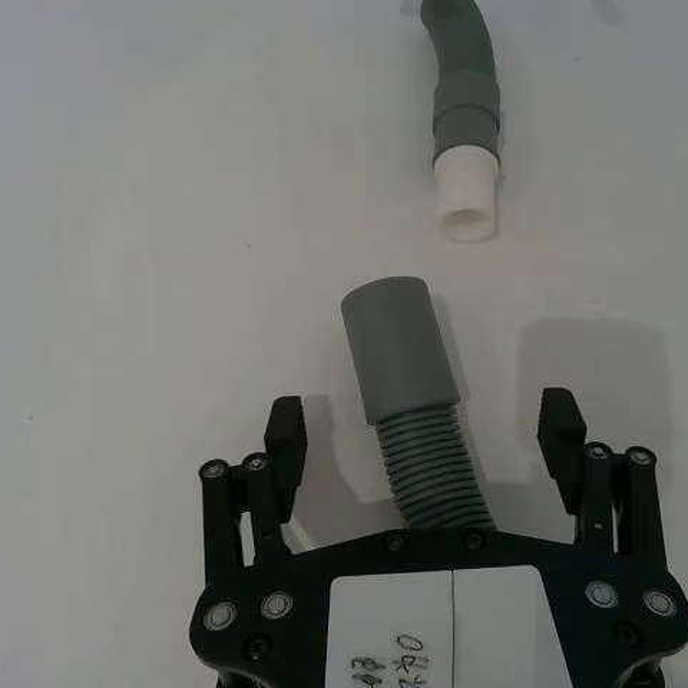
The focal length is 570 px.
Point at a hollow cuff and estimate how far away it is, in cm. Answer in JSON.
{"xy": [397, 351], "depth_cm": 16.3}
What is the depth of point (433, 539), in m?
0.113
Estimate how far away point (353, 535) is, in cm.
15.8
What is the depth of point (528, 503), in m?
0.161
